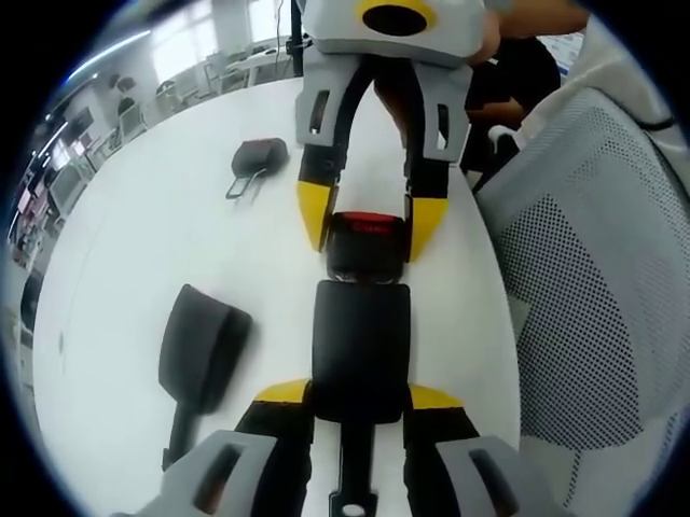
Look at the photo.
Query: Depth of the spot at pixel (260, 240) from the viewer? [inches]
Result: 6.7
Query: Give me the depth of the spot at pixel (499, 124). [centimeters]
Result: 49.6
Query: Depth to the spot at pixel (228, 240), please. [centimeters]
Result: 16.9
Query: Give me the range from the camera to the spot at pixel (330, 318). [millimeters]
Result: 108
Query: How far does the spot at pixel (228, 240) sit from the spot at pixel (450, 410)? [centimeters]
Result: 19.1
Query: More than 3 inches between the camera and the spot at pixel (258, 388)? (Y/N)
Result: Y
